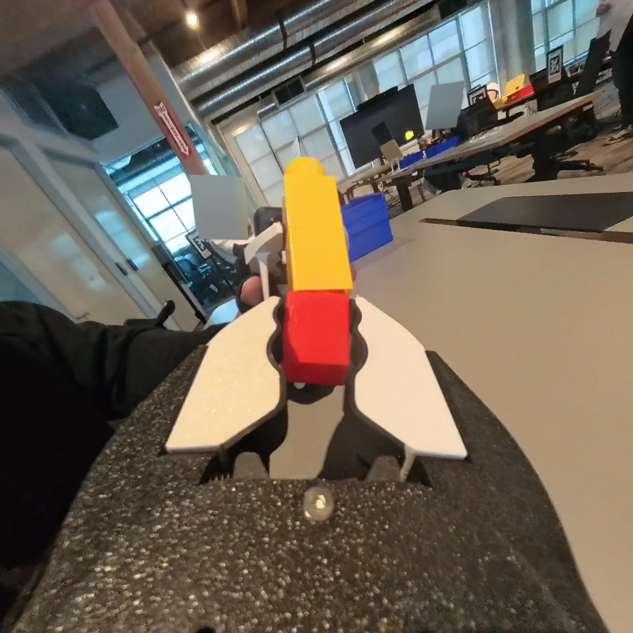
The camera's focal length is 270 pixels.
* **nearer of the point at (x=186, y=159) and the point at (x=224, y=342):** point at (x=224, y=342)
* **depth to the point at (x=238, y=101) (feet):** 15.0
* **the point at (x=443, y=428) range from camera (feet):** 0.2
* **distance from camera to the point at (x=469, y=149) (feet):** 6.8
* **Euclidean the point at (x=469, y=149)–the point at (x=60, y=13) (feet):** 11.1
* **distance camera to the point at (x=60, y=13) (feet):** 6.8
